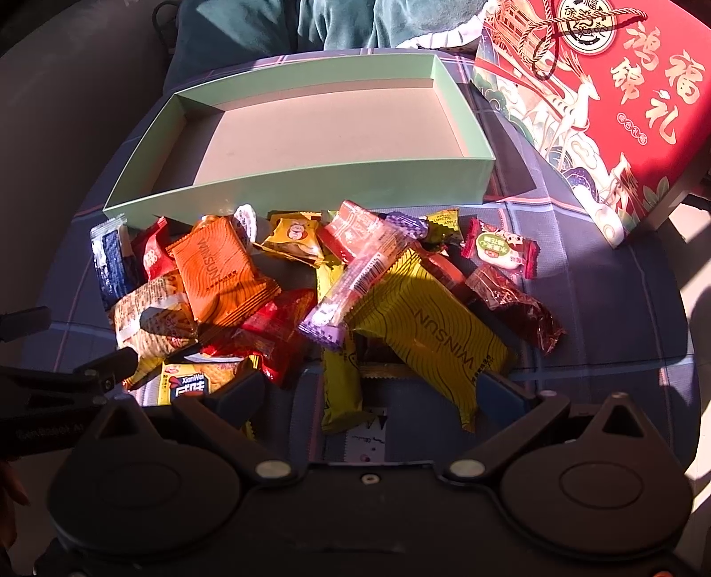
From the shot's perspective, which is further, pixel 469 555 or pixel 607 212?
pixel 607 212

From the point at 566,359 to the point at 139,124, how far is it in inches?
28.32

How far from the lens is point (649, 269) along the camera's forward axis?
0.869 feet

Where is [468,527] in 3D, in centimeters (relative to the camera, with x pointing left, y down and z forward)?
(-1.6, 3.7, 4.1)

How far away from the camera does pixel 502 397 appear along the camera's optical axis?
0.325 ft

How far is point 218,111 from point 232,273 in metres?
0.331

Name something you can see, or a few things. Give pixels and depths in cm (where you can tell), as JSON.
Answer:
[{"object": "thin yellow bar", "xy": [342, 381], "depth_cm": 20.8}, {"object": "purple stick", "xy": [360, 279], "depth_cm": 21.5}, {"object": "empty pale green box", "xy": [147, 195]}, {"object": "orange WINSUN packet", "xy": [218, 270], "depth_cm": 22.9}, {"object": "red gift box", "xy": [596, 102], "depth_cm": 22.7}, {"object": "yellow WINSUN packet", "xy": [426, 328], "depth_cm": 20.4}]

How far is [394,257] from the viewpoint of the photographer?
8.82 inches

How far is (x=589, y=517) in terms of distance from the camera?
0.116 ft

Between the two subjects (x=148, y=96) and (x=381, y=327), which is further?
(x=148, y=96)

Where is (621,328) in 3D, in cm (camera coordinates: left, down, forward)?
(-22.8, 3.4, 23.5)

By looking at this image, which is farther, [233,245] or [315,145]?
[315,145]

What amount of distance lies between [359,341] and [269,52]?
622mm

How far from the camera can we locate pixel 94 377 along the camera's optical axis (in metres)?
0.119

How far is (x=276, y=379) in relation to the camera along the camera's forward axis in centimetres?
22.1

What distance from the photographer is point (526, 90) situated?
311 mm

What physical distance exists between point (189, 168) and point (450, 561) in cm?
43.4

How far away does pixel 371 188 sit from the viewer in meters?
0.273
